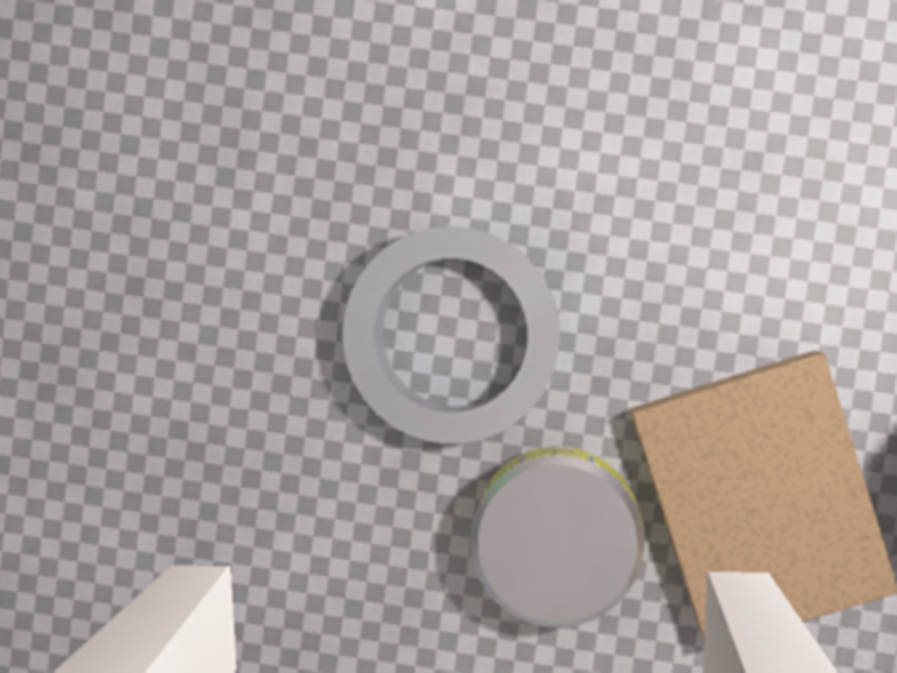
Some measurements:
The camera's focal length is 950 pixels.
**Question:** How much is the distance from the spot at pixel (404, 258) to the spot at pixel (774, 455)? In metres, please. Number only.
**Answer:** 0.21

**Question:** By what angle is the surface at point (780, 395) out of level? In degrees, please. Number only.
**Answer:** 0

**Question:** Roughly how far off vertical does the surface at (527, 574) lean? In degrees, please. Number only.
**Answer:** 90

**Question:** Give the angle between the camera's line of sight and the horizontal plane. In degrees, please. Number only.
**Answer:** 82

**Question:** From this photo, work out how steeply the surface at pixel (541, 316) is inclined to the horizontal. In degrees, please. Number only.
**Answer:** 0

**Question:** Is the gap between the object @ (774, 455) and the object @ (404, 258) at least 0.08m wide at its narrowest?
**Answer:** no

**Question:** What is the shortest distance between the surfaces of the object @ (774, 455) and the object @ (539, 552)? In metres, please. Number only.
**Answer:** 0.01

